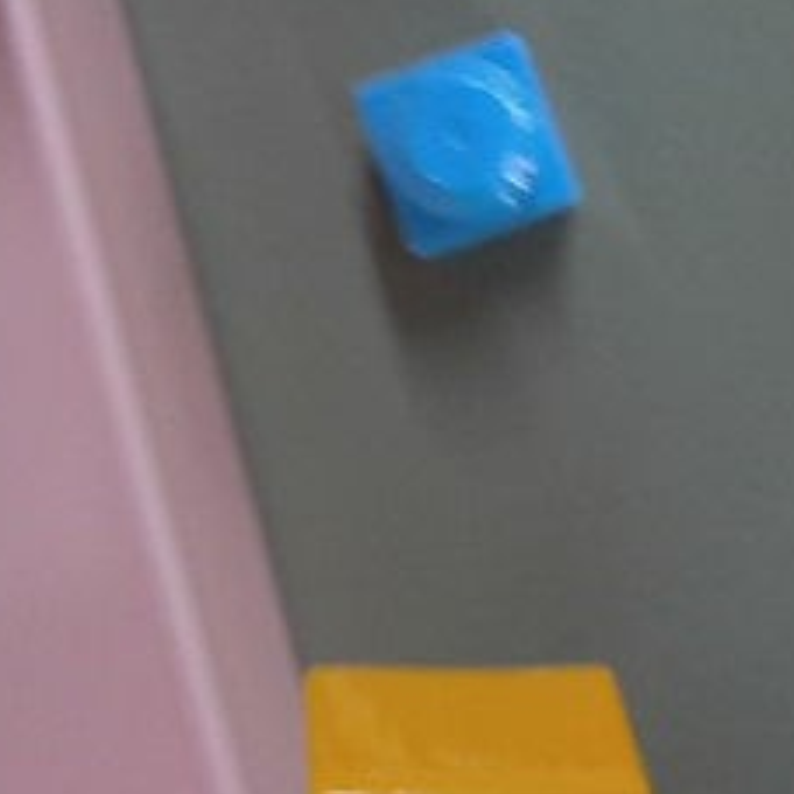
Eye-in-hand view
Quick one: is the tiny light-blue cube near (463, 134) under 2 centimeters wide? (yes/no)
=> No.
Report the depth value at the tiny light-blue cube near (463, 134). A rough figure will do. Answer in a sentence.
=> The tiny light-blue cube near (463, 134) has a depth from the camera of 31 centimeters.
